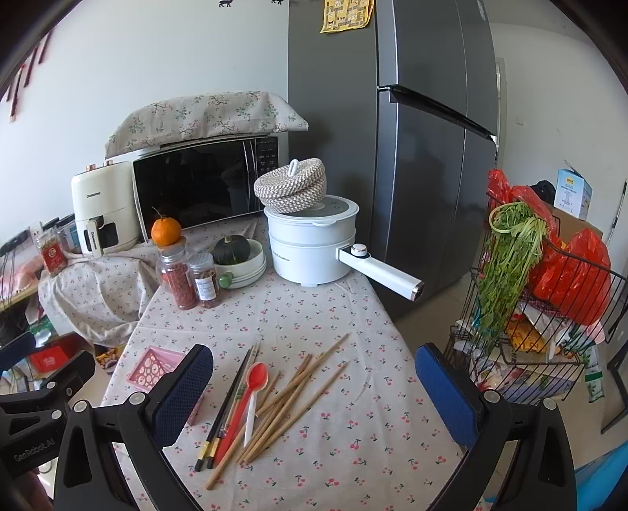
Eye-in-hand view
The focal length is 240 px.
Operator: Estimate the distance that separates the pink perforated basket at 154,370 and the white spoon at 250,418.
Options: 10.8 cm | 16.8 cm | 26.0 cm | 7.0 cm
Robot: 16.8 cm
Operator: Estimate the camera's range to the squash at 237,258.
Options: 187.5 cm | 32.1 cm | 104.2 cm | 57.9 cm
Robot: 57.9 cm
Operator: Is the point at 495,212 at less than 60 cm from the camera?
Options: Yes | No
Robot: Yes
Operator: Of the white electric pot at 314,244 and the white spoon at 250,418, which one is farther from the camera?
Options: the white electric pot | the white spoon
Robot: the white electric pot
